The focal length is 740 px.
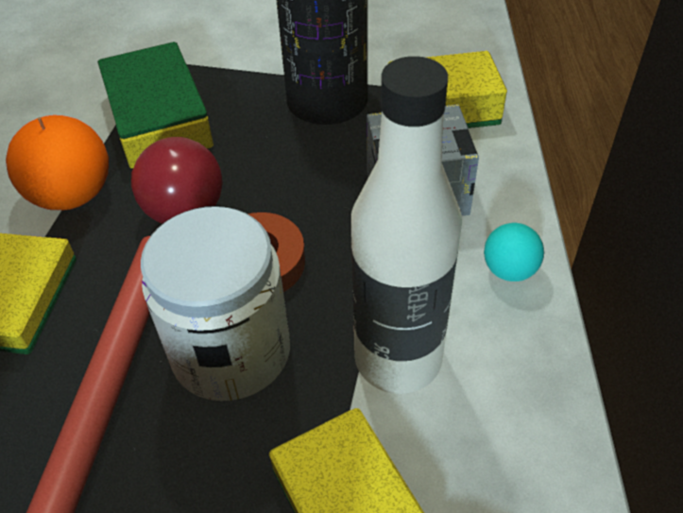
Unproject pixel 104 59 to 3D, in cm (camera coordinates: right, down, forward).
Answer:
(-21.5, -17.8, 66.9)

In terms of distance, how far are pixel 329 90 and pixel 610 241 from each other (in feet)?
2.955

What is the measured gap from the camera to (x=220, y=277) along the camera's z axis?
41.8 cm

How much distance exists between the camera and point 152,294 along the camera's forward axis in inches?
16.55

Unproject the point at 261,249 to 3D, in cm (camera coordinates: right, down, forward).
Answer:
(-4.7, -0.4, 43.0)

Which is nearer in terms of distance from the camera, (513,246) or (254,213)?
(513,246)

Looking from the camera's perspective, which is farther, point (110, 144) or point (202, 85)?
point (202, 85)

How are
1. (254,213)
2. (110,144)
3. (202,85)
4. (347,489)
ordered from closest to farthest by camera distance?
1. (347,489)
2. (254,213)
3. (110,144)
4. (202,85)

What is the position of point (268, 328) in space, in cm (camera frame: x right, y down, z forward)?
(-4.4, 4.3, 44.9)

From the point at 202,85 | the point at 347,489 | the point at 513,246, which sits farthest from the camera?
the point at 202,85

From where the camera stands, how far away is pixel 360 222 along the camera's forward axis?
1.276ft

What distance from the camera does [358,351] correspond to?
0.482m

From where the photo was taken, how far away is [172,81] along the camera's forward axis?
0.645 metres

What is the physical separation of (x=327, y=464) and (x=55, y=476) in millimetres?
158

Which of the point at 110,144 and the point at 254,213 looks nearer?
the point at 254,213

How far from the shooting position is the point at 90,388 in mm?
467

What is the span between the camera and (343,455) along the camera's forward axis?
43.4 cm

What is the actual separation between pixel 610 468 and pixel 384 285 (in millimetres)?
187

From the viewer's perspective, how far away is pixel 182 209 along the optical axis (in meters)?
0.548

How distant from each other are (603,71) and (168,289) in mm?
2051

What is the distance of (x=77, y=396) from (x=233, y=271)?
139mm

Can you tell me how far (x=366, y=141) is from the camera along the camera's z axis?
64.8 cm

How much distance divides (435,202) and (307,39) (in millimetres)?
282
